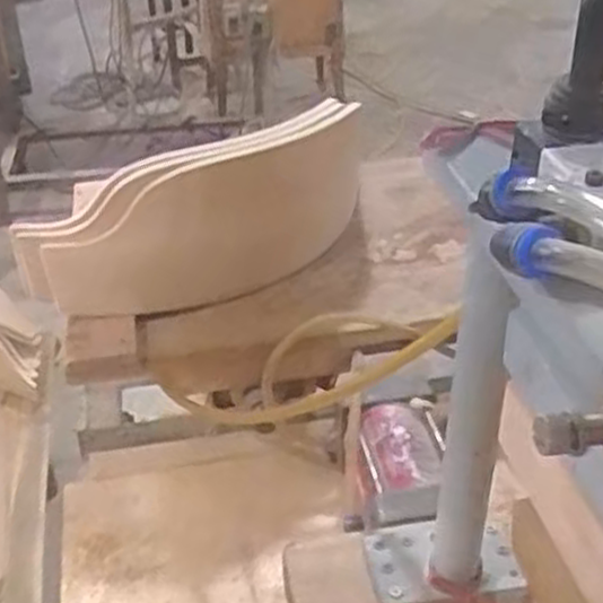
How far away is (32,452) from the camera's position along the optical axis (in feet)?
6.877

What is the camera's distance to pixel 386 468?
799 millimetres

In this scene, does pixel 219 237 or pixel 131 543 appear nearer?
pixel 131 543

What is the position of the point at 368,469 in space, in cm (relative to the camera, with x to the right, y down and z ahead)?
(6.0, 15.0, 80.3)

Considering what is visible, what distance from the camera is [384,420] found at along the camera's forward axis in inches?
33.63

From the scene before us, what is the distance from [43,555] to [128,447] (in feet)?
3.422

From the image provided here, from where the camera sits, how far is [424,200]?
46.76 inches

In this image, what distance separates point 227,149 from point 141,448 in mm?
338

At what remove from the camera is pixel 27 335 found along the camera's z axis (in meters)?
2.229

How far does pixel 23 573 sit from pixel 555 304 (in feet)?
5.926

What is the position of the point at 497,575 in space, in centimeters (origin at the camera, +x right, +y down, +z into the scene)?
(13.1, 18.4, 60.4)

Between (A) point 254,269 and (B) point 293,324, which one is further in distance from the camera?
(A) point 254,269

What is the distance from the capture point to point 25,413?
212.9cm

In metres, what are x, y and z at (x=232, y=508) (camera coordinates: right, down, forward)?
(-0.071, 0.211, 0.908)

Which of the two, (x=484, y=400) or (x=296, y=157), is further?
(x=296, y=157)

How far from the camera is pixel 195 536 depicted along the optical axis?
2.888 feet

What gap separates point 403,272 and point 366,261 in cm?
4.7

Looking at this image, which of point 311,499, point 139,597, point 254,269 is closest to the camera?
point 139,597

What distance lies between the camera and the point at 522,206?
12.18 inches

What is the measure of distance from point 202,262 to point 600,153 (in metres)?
0.686

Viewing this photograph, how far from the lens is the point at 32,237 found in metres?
0.917

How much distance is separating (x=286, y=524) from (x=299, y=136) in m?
0.394

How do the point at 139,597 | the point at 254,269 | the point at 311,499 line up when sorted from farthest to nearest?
the point at 254,269 > the point at 311,499 > the point at 139,597
